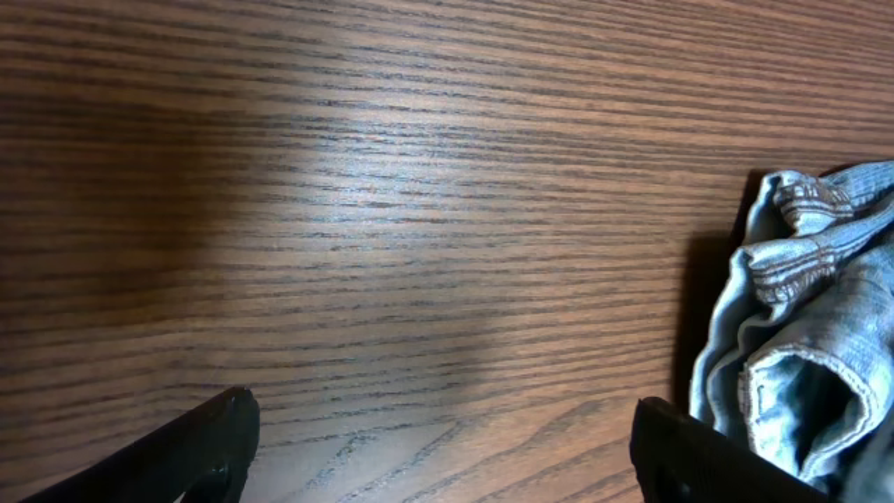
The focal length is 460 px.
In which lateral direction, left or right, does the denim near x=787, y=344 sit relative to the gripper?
right
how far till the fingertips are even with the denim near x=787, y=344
4.7 centimetres
